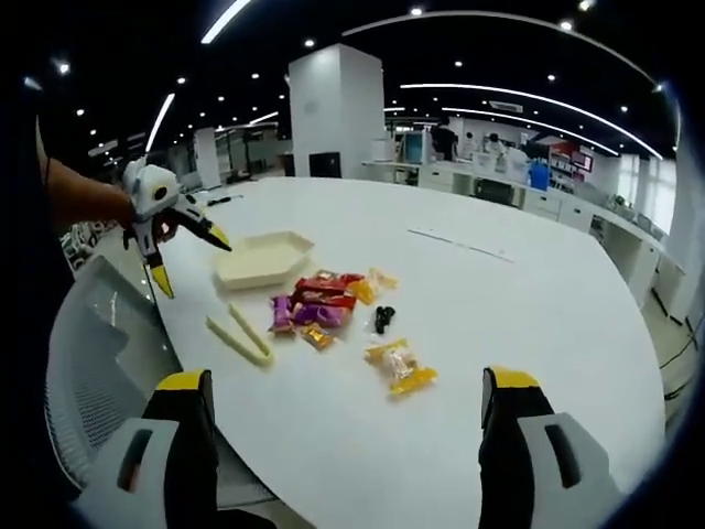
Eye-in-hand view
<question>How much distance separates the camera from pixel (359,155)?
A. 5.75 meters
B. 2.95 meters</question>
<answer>B.</answer>
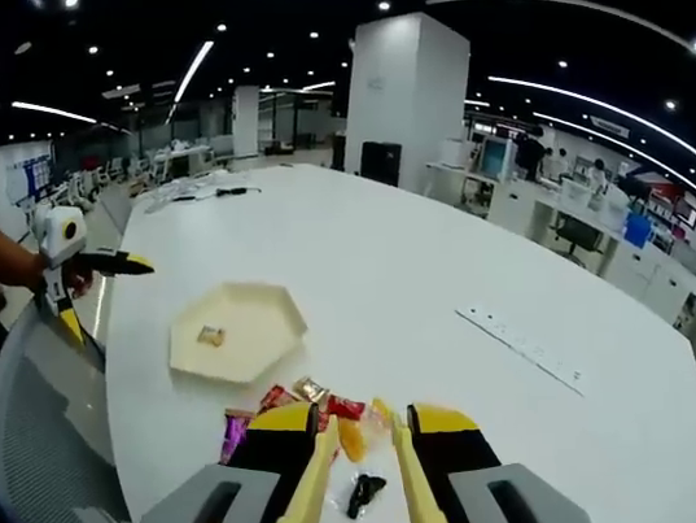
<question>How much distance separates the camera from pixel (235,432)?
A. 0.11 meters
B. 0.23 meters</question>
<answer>B.</answer>
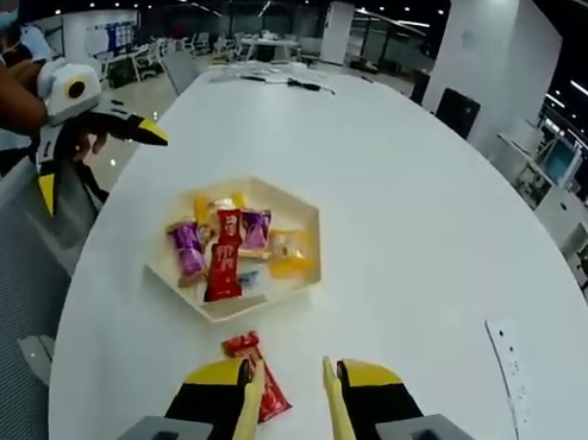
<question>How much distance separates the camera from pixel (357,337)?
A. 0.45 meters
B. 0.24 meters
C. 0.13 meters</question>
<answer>B.</answer>
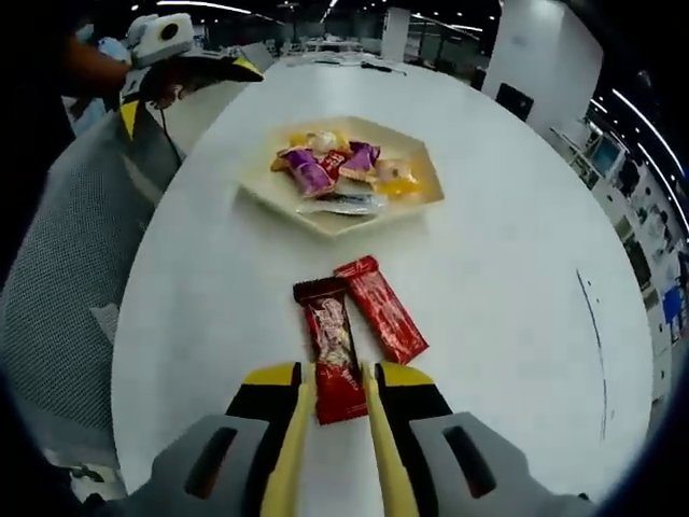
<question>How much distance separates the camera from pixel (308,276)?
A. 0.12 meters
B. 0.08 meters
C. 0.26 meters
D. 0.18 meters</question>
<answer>D.</answer>
